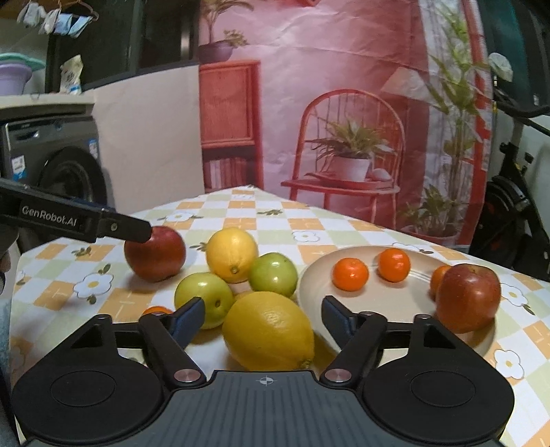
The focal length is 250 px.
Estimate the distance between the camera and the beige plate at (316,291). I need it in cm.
24.0 centimetres
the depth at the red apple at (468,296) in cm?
15.1 centimetres
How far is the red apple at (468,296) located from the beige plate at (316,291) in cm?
14.3 centimetres
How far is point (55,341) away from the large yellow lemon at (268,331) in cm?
20.9 centimetres
